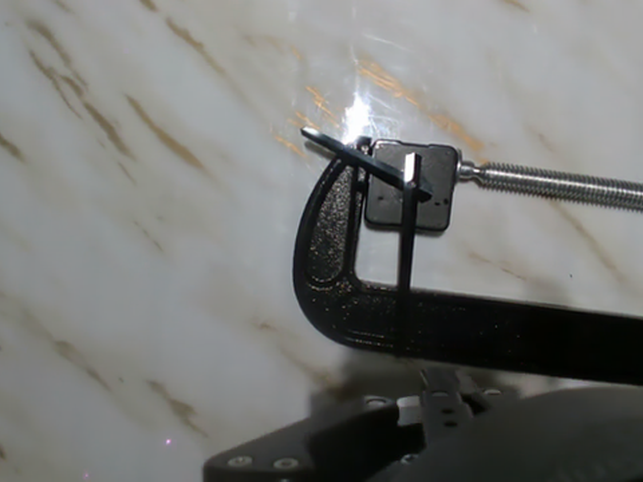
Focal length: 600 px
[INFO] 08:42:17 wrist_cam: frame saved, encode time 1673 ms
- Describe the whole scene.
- A black C-clamp with a silver threaded screw holds a small black square piece that has two dark pointers on it, like a clock movement. Behind them is a shiny, pale marble-patterned surface with brown veins and a bright reflection. Part of a dark gripper shows along the bottom edge.
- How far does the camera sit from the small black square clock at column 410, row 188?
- About 379 mm.
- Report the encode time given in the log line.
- The encode time was 1673 ms.
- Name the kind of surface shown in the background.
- A white marble-patterned surface with brown veins
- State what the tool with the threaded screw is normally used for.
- It is normally used to hold things firmly in place while they are being worked on.
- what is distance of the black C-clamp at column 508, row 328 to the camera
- Maybe 396 mm.
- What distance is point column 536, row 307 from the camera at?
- About 395 mm from the camera.
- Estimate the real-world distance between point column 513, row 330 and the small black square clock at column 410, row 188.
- approx 117 mm
